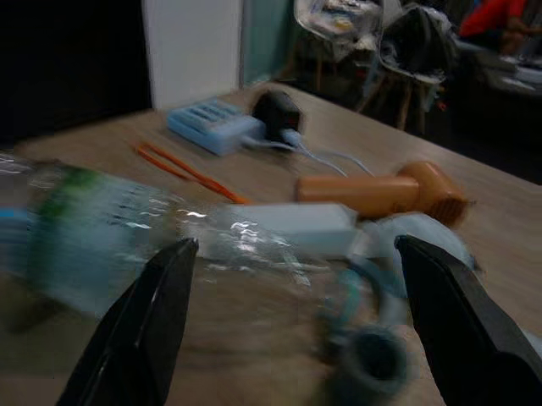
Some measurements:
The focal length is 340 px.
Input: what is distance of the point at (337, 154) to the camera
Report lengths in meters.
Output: 0.329m, roughly.
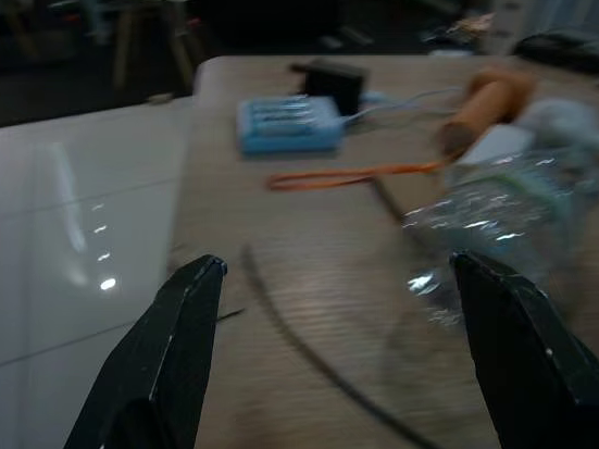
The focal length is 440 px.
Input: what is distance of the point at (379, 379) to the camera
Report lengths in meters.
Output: 0.207m, roughly.
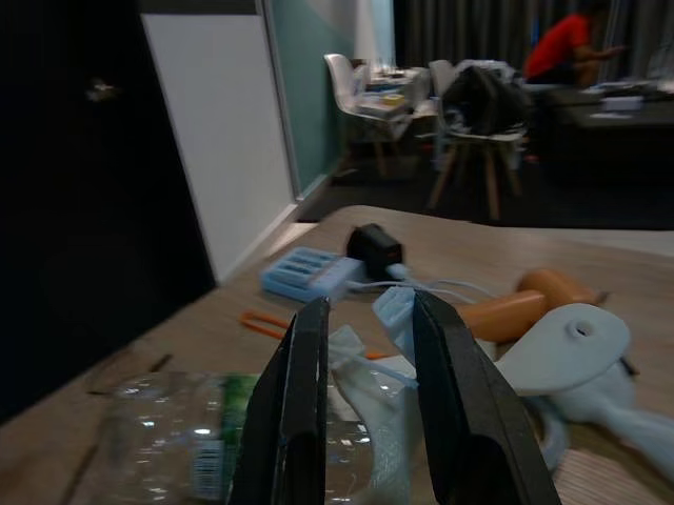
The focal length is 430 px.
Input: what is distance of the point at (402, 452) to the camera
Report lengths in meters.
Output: 0.097m, roughly.
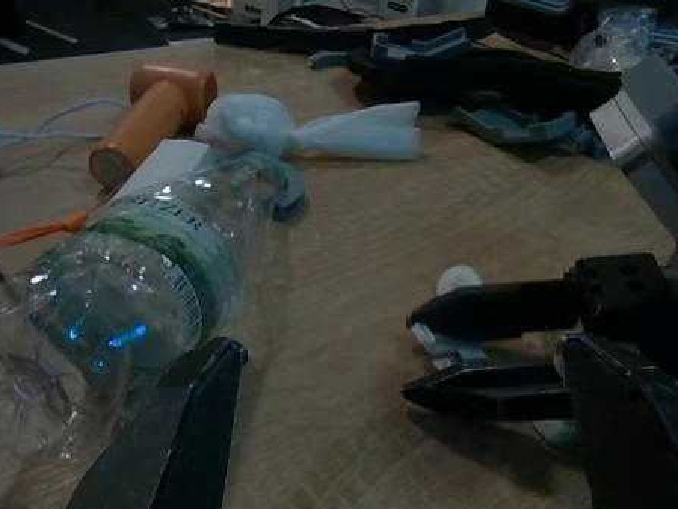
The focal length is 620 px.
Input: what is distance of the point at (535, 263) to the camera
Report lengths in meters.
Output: 0.337m, roughly.
